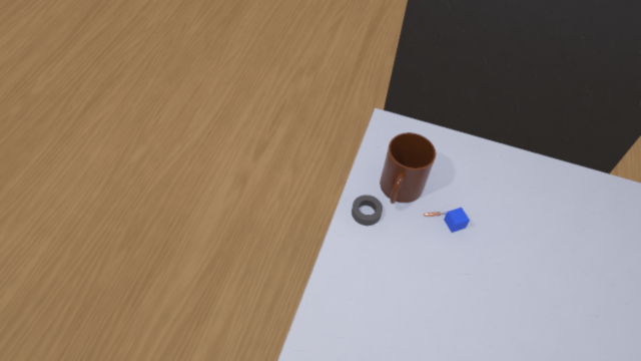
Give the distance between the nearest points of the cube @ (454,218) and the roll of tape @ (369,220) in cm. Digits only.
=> 11.5
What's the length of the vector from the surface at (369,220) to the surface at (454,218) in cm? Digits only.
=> 15.2
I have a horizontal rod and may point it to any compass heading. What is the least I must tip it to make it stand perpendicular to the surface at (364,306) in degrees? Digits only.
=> 90
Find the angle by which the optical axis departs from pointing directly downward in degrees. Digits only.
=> 36
